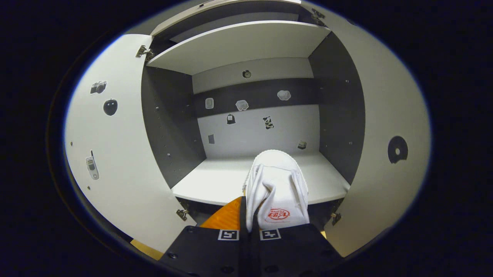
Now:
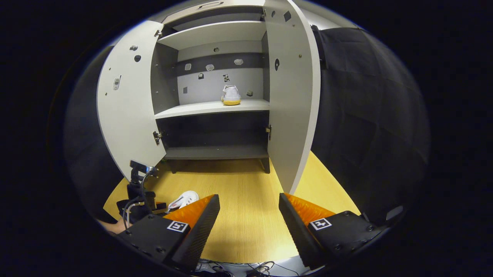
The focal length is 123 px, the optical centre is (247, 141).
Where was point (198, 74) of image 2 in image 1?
[227, 116]
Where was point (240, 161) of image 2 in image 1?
hidden
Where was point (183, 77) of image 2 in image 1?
[206, 120]
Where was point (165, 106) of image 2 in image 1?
[185, 169]
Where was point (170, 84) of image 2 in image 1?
[187, 131]
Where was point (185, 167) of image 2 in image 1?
hidden
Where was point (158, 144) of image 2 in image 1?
[185, 219]
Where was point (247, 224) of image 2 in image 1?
out of view
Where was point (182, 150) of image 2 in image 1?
hidden
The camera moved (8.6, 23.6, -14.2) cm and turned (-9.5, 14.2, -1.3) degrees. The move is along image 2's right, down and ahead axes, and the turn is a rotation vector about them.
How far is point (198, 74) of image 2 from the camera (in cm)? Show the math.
In image 1: (227, 116)
Lens distortion: too large to triangulate
Depth by eye ≈ 55.3 cm
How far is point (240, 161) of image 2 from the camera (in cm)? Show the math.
In image 1: hidden, so can't triangulate
Depth by eye ≈ 63.9 cm
